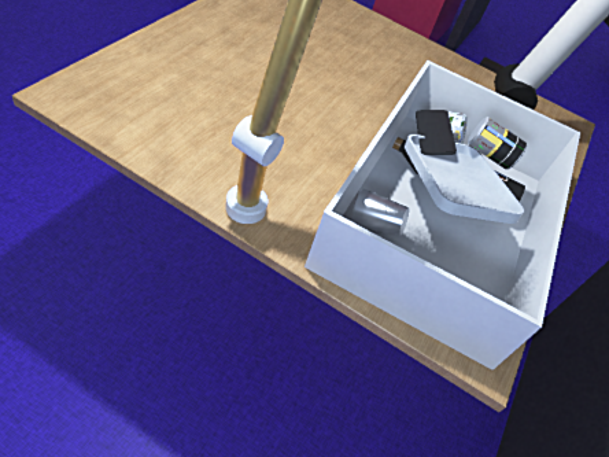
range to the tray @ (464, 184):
42.2 inches
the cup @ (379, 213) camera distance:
41.1 inches
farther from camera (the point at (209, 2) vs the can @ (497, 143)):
the point at (209, 2)
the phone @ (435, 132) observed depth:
46.4 inches
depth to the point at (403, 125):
53.8 inches
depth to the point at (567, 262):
98.2 inches
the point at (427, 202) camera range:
47.5 inches
